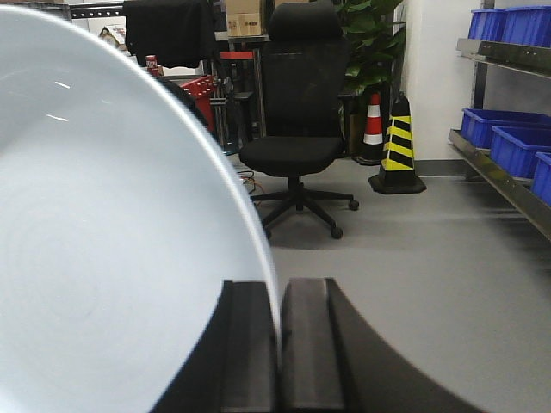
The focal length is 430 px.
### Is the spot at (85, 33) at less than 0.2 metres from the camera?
Yes

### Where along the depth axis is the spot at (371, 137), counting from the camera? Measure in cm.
341.1 centimetres

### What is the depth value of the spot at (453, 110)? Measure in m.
2.888 metres

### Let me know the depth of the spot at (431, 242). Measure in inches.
86.7 inches

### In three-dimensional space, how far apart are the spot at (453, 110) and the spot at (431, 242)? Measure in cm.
113.1 centimetres

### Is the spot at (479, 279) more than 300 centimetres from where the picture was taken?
No

